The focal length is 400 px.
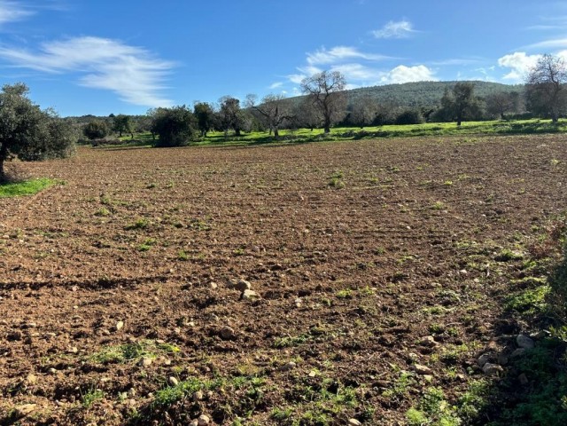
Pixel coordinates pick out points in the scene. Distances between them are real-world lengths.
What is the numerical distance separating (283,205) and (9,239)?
8165 mm

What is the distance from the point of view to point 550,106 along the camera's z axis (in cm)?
5447

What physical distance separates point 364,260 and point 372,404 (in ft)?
14.8

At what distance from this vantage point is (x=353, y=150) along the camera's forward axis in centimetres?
3253

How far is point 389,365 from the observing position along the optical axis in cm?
486

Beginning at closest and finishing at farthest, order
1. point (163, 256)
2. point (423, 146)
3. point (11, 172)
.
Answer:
point (163, 256), point (11, 172), point (423, 146)

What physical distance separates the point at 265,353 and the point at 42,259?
6613mm

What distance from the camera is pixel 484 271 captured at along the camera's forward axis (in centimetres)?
748

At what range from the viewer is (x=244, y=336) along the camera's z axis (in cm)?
579

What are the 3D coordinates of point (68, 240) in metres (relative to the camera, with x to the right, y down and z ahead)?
(-5.69, 0.72, 10.68)

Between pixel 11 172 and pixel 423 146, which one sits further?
pixel 423 146

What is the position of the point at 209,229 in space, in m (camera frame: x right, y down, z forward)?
(-2.11, 0.47, 11.50)

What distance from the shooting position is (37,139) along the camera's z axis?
19.1 metres

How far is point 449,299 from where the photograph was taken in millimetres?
6492

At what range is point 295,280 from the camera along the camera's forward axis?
7.69 m

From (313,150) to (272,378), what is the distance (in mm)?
31384

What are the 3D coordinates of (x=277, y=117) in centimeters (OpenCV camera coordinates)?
(-95, -1570, 6644)

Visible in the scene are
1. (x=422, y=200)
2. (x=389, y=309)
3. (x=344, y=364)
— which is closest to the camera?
(x=344, y=364)

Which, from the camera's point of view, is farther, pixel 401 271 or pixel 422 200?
pixel 422 200

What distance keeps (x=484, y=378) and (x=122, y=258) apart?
7.64 m

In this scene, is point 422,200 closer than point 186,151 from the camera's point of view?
Yes

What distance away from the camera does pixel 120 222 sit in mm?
12469

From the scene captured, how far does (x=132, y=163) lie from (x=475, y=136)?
3060 centimetres
